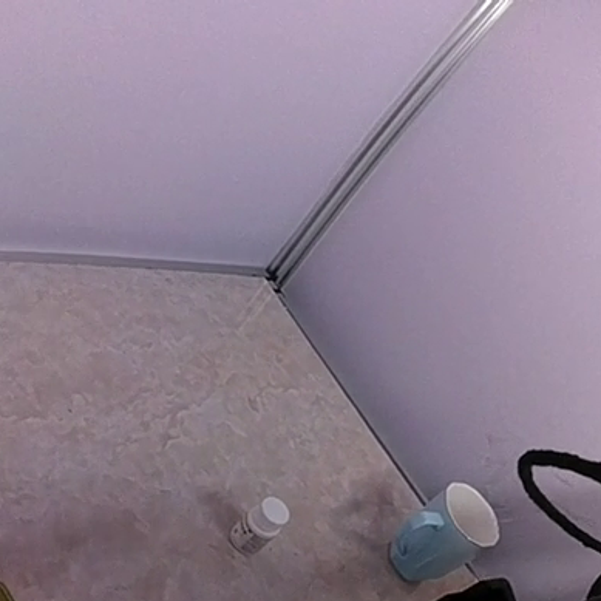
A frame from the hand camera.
<question>Packing a shelf left to right in the order shown in the photo, does the pale blue mug go in after or before the small white bottle at pixel (266, 518)?</question>
<answer>after</answer>
<question>If someone said the pale blue mug is to the right of the small white bottle at pixel (266, 518) in this photo, would they be right?</question>
<answer>yes</answer>
